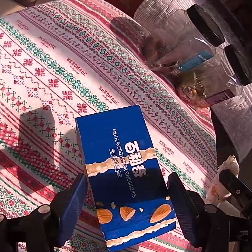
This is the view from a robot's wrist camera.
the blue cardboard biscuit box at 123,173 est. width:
5 cm.
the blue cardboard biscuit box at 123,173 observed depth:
12 cm.
